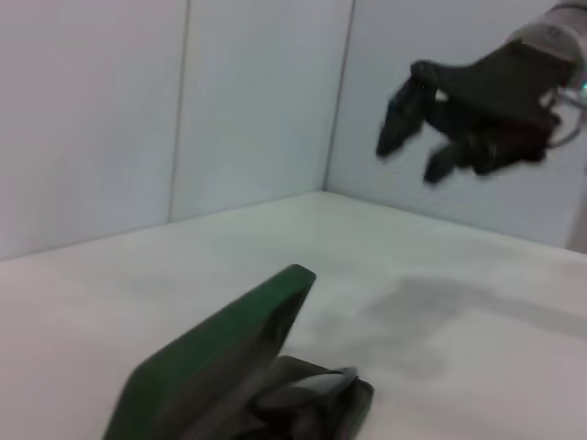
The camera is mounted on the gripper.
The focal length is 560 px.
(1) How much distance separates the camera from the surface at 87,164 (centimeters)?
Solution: 52 cm.
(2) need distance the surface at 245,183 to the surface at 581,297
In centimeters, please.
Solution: 42 cm.
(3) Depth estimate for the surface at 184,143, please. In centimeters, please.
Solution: 62 cm.
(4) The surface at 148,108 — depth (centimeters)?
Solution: 56 cm.
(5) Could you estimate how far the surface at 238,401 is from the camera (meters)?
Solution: 0.30 m.
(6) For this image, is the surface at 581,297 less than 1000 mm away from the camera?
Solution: Yes.
